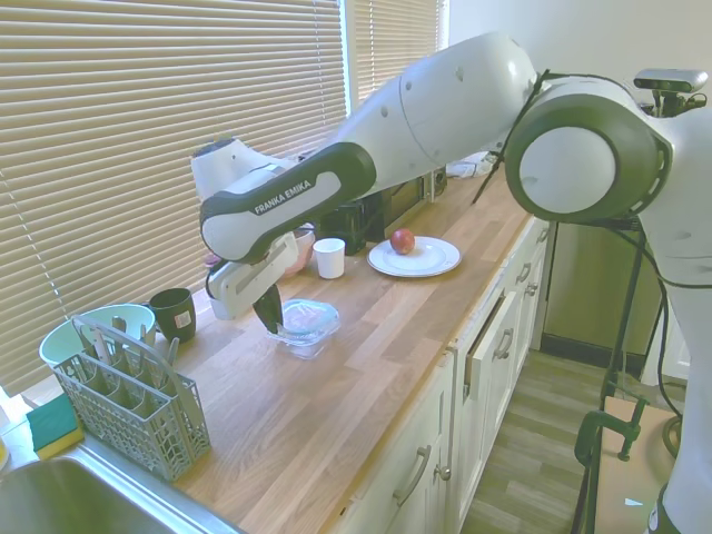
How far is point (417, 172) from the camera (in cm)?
48.3
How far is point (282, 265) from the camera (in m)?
0.781
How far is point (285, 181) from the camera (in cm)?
48.5
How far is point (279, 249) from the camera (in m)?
0.774
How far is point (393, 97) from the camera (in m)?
0.447
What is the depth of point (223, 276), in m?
0.668
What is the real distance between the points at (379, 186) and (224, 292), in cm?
31.8
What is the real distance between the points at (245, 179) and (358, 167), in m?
0.193
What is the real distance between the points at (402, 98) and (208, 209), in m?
0.266
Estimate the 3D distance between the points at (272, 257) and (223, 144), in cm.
21.6
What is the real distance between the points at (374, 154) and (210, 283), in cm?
34.2
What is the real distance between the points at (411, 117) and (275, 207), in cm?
17.9
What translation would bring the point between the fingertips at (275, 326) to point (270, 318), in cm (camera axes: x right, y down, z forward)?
-0.2, -1.8, -3.2
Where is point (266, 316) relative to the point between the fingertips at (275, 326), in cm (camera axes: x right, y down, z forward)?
-1.0, -2.2, -3.4
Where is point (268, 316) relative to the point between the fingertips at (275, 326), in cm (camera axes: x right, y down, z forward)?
-0.5, -2.3, -3.8
